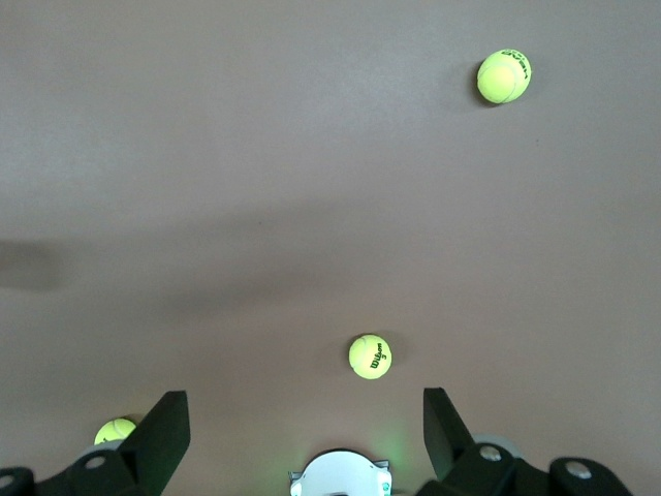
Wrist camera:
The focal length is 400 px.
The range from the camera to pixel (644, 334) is 67.1 cm.
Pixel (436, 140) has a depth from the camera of 58.5 cm.
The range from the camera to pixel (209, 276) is 64.1 cm.
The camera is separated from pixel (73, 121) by 57.5 cm.
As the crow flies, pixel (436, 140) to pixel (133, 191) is 46.0 cm.
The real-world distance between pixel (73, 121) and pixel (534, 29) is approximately 66.5 cm.
